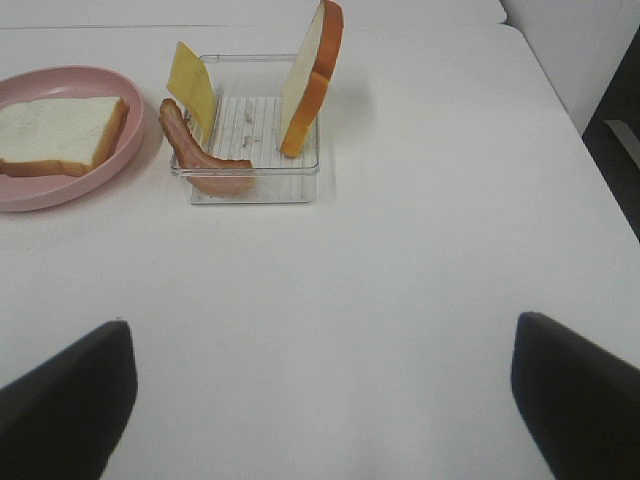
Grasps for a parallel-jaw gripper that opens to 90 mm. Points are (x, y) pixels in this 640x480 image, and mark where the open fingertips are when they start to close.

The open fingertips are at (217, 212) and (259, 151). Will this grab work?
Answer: Yes

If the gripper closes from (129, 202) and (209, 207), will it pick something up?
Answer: No

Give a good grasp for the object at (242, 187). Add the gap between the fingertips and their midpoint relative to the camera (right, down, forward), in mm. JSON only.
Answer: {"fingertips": [[226, 206], [254, 154]], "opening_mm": 72, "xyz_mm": [-75, -41, 475]}

